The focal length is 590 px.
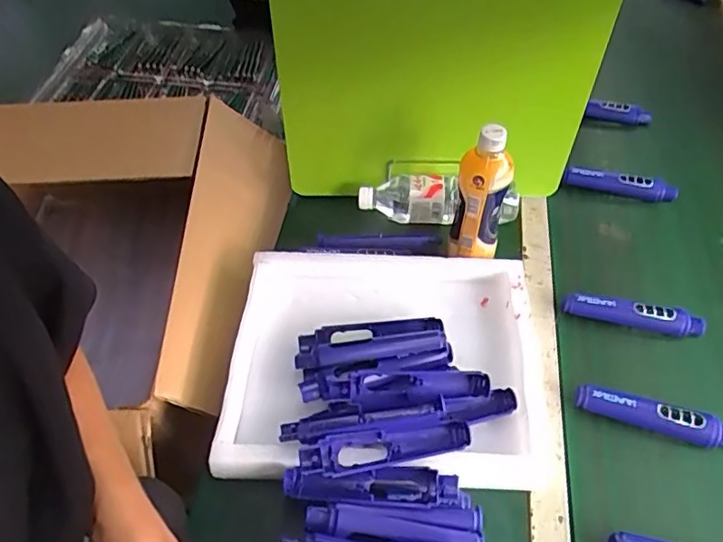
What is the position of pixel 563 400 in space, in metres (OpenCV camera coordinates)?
(0.245, 0.156, 0.716)

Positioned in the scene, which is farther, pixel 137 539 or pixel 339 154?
pixel 339 154

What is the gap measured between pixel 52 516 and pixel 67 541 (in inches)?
1.06

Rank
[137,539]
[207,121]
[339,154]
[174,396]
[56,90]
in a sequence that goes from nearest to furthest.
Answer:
[137,539], [174,396], [339,154], [207,121], [56,90]

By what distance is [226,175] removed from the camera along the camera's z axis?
3.133 feet

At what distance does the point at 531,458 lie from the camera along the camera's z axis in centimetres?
62.8

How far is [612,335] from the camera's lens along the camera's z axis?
2.509 ft

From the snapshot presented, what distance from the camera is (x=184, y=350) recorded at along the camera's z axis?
723mm

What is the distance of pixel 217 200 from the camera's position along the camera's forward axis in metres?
0.935

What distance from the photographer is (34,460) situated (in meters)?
0.320

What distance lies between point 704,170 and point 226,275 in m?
0.794

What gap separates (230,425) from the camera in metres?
0.642

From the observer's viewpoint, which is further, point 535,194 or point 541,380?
point 535,194

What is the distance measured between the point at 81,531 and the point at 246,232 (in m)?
0.601

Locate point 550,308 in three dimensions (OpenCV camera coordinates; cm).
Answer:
(25.1, 5.0, 78.8)

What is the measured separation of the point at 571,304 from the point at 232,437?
17.96 inches

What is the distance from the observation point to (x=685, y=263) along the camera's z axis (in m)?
0.844

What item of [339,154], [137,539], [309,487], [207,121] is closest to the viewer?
[137,539]

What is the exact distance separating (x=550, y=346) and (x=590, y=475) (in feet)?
0.504

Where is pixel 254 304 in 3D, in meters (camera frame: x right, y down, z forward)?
(-0.137, 0.043, 0.755)

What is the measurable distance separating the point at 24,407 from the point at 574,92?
0.541 meters

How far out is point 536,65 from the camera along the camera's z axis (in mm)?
572

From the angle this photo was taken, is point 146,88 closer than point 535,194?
No
